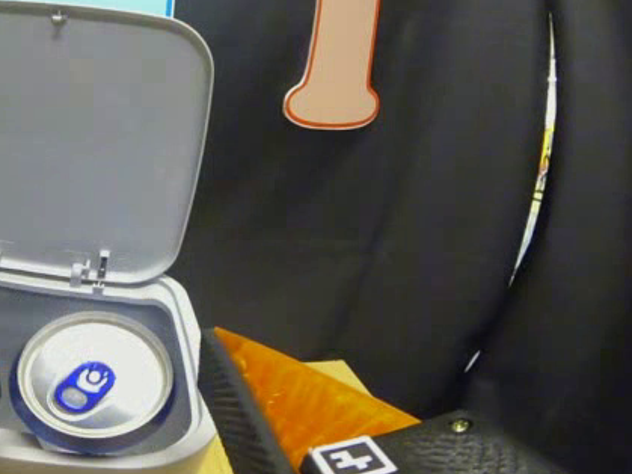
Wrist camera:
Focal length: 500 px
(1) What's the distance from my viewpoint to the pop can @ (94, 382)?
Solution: 4.7 inches
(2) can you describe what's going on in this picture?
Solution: an open grey container sits on the left with a drink can inside it, seen from the top. black fabric hangs behind it, with a flat pinkish shape outlined in red near the top. along the bottom there's a dark gripper with an orange panel and a black and white marker.
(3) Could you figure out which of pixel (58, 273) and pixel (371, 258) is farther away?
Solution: pixel (371, 258)
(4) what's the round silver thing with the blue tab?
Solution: it's the top of a drink can.
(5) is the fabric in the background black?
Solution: yes, it's black
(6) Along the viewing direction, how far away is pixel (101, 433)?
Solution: 4.5 inches
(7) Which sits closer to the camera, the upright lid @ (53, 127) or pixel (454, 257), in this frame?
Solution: the upright lid @ (53, 127)
